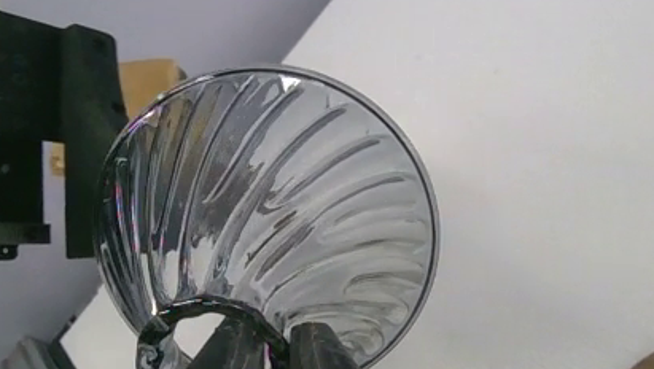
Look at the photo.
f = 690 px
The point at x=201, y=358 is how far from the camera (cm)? 11.3 centimetres.
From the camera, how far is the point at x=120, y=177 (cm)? 20.0 centimetres.
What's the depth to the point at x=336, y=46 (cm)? 77.1 centimetres.
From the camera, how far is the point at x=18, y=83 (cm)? 27.9 centimetres.
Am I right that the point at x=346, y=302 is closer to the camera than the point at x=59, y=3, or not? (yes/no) Yes.
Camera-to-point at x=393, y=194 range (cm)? 20.5 centimetres.
